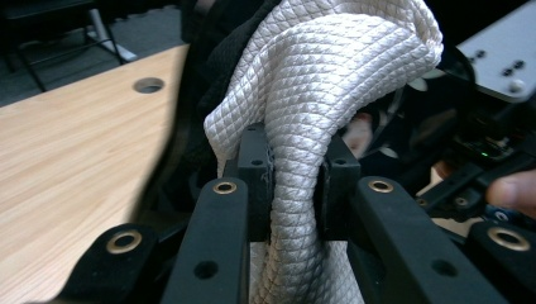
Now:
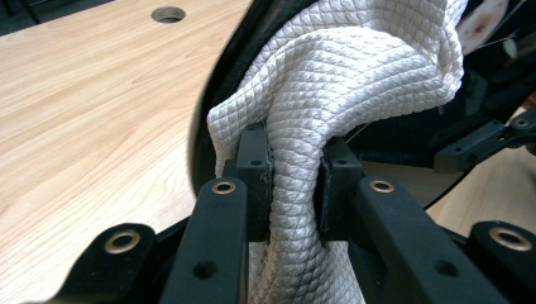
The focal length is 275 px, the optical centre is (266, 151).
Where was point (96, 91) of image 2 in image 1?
[74, 161]
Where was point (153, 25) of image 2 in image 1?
[134, 96]
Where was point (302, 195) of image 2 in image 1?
moved
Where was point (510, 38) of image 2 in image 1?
[386, 146]
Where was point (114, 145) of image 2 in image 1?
[85, 214]
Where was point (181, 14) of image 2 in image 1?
[161, 84]
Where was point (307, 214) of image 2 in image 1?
moved
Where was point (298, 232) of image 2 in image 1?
moved
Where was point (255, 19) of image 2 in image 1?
moved
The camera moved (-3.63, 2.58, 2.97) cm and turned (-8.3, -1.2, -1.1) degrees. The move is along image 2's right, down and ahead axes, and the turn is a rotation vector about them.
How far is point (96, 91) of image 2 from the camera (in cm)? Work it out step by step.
In image 1: (74, 161)
Lens distortion: small
With the camera's turn undone = (74, 161) rotated by (8.3, 1.2, 1.1) degrees = (82, 118)
Parallax in y = 118 - 91 = 27 px
Pixels from centre = 118 - 151 = -33 px
Depth = (focal length * move down - pixels from centre * move ahead) / parallax = (275 * 2.58 - (-33) * 2.97) / 27 = (709.5 - (-98.01)) / 27 = 807.51 / 27 = 29.9 cm
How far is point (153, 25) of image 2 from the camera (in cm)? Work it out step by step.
In image 1: (134, 96)
Lens distortion: small
With the camera's turn undone = (134, 96) rotated by (8.3, 1.2, 1.1) degrees = (137, 51)
Parallax in y = 51 - 25 = 26 px
Pixels from centre = 51 - 151 = -100 px
Depth = (focal length * move down - pixels from centre * move ahead) / parallax = (275 * 2.58 - (-100) * 2.97) / 26 = (709.5 - (-297)) / 26 = 1006.5 / 26 = 38.7 cm
